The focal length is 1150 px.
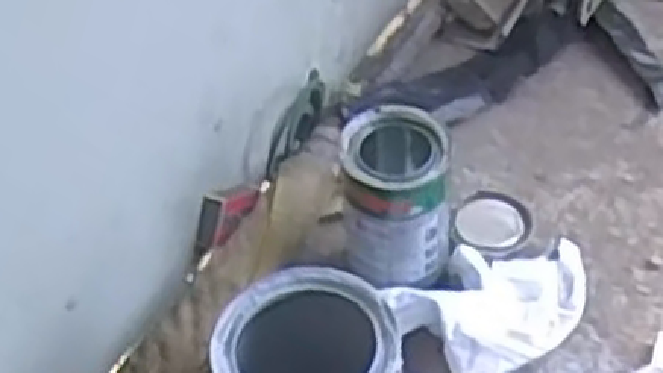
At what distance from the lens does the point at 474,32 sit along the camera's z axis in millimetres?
990

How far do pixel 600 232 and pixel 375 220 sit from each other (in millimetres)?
199

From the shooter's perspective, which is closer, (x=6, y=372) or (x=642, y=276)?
(x=6, y=372)

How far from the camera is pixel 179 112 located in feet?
2.52

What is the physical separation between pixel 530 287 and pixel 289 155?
0.717ft

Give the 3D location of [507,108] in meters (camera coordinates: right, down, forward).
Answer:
(0.145, -0.064, 0.942)

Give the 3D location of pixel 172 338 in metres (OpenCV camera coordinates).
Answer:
(-0.104, 0.100, 0.758)

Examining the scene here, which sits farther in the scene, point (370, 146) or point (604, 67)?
point (604, 67)

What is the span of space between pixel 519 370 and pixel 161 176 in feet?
0.90

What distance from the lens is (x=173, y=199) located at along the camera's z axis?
78.4cm

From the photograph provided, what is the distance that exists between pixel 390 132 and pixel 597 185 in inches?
7.94

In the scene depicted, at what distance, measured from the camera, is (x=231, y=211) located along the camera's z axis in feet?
2.72

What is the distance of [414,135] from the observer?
775 millimetres

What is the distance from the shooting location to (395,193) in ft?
2.38

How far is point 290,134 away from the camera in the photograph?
2.893ft

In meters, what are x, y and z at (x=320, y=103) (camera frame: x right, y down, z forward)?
(-0.008, -0.064, 0.894)

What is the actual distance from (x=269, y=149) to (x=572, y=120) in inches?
10.07

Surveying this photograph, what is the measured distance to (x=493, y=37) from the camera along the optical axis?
0.98 meters

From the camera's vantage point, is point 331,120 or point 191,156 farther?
point 331,120

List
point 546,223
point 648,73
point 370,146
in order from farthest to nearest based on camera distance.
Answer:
point 648,73
point 546,223
point 370,146

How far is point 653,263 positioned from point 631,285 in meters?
0.03

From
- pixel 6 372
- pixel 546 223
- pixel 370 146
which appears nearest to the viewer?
pixel 6 372

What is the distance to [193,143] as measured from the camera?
0.79m
